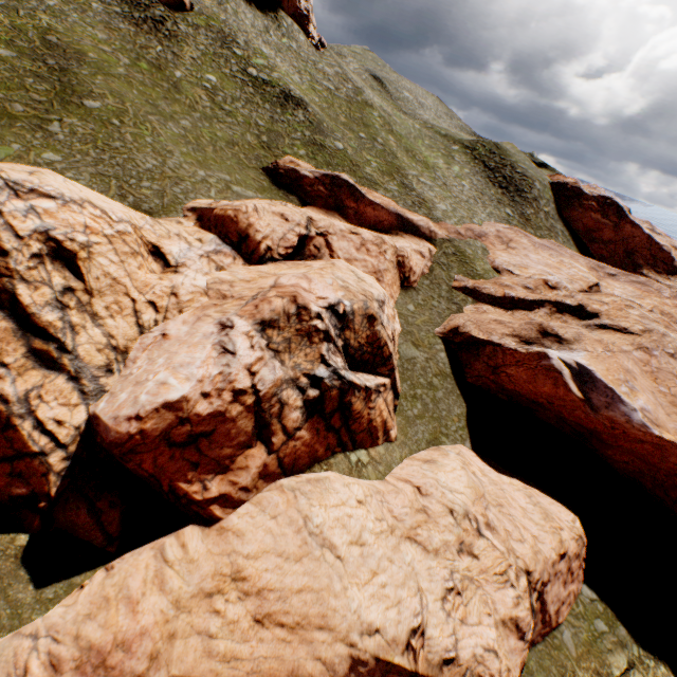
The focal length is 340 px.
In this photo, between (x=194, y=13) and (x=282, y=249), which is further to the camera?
(x=194, y=13)

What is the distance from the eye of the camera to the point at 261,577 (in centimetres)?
1211

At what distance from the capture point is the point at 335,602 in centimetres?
1246

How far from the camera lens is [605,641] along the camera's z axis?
17.9 meters

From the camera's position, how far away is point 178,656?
34.3 ft

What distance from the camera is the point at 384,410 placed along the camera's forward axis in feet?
62.3

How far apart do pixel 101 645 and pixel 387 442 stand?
14368mm

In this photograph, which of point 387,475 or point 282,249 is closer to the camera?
point 387,475

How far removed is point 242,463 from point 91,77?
3312 cm

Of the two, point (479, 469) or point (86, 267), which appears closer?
point (86, 267)

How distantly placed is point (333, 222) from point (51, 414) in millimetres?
21249

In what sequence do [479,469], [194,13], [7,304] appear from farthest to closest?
[194,13] > [479,469] > [7,304]

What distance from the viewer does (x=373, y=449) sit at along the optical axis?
61.8ft

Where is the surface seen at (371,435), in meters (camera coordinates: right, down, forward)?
(1.81, 5.27, 18.44)

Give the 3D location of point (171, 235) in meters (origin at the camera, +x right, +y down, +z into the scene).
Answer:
(-9.78, -6.06, 19.88)

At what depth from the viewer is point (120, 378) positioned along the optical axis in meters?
14.9

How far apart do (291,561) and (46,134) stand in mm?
29385

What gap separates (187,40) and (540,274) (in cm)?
4486

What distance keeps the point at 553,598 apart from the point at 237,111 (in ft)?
149

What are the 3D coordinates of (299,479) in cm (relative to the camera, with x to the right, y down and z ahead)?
(-170, 621, 1488)

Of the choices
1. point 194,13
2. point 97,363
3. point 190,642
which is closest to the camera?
point 190,642

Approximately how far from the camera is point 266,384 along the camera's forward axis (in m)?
14.4

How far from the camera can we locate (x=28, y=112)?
891 inches
